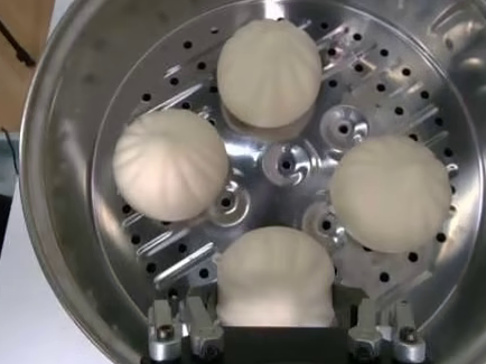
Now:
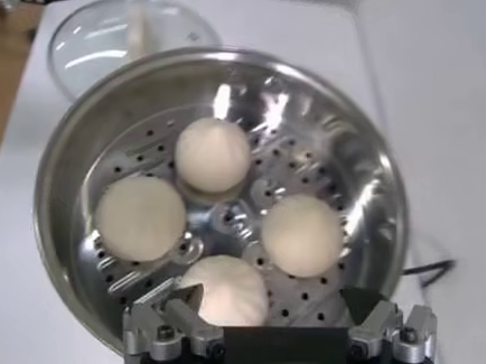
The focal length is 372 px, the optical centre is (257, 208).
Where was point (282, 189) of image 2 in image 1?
[364, 125]
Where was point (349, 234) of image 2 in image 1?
[459, 192]
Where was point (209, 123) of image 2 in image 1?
[262, 29]
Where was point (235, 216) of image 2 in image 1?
[296, 163]
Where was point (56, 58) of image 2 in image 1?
out of view
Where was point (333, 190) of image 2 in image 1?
[439, 126]
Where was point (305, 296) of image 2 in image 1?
[384, 277]
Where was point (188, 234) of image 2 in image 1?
[232, 185]
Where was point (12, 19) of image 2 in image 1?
out of view
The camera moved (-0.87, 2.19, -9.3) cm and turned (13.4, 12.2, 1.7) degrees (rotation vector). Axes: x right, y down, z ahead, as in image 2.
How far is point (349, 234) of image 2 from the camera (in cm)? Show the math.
Match in image 1: (459, 192)
Lens distortion: small
Without the rotation = (459, 192) rotated by (-13.4, -12.2, -1.7) degrees = (368, 273)
Disparity in y = 273 - 234 = 39 px
Pixels from centre = 273 - 208 = 65 px
Depth = (focal length * move down - pixels from centre * move ahead) / disparity = (372 * 2.19 - 65 * (-9.3)) / 39 = (814.68 - (-604.5)) / 39 = 1419.18 / 39 = 36.4 cm
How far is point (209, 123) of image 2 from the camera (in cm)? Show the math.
Match in image 1: (262, 29)
Lens distortion: small
Without the rotation = (262, 29) rotated by (-13.4, -12.2, -1.7) degrees = (180, 126)
Disparity in x = 180 - 209 = -29 px
Pixels from centre = 180 - 257 = -77 px
Depth = (focal length * move right - pixels from centre * move ahead) / disparity = (372 * (-0.87) - (-77) * (-9.3)) / (-29) = (-323.64 - 716.1) / (-29) = -1039.74 / (-29) = 35.9 cm
